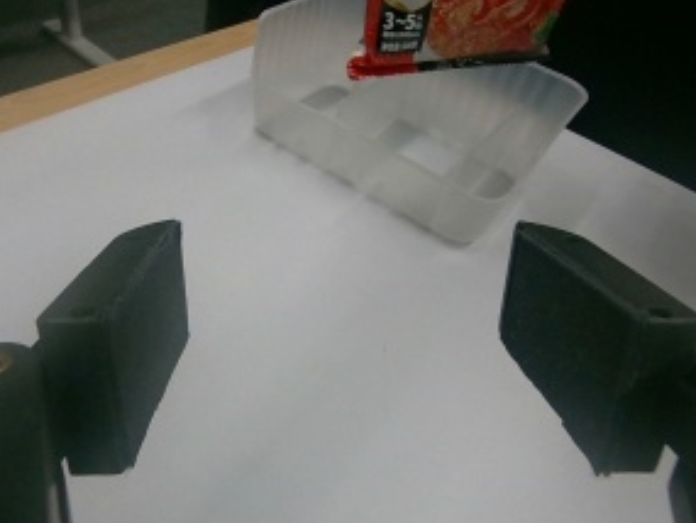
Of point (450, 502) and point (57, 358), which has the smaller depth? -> point (57, 358)
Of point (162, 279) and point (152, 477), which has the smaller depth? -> point (162, 279)
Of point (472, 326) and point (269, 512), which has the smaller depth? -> point (269, 512)
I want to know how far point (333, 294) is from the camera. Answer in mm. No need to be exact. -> approx. 348 millimeters
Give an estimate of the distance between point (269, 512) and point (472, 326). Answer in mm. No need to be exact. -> approx. 179 millimeters
